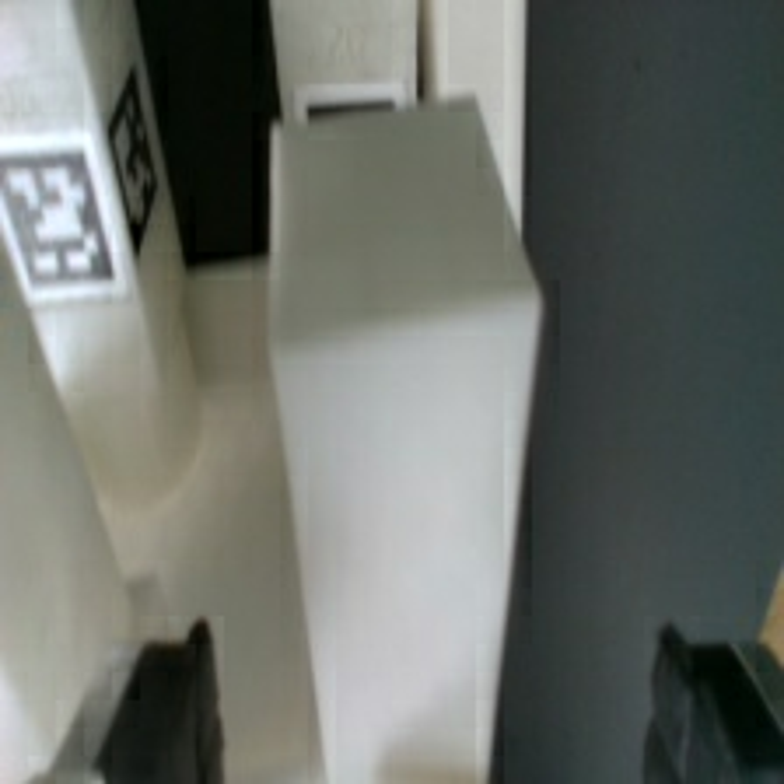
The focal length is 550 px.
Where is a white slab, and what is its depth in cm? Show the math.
Position in the image: (404, 306)
Endpoints: (285, 442), (523, 442)
Size in pixels = 523 − 285 = 238 px
Actual size ≈ 3.3 cm
Depth = focal length × actual size ÷ size in pixels = 550 × 3.3 ÷ 238 = 7.6 cm
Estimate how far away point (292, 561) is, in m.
0.16
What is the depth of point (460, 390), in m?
0.07
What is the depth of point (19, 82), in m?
0.12
